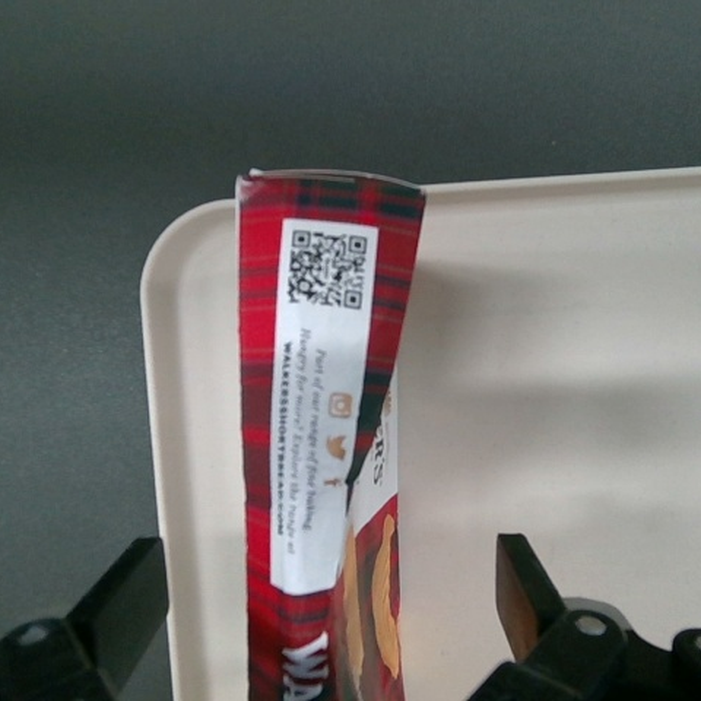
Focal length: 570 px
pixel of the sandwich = Can't see any sandwich
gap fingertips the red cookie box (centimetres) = 7
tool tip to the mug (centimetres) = Not visible
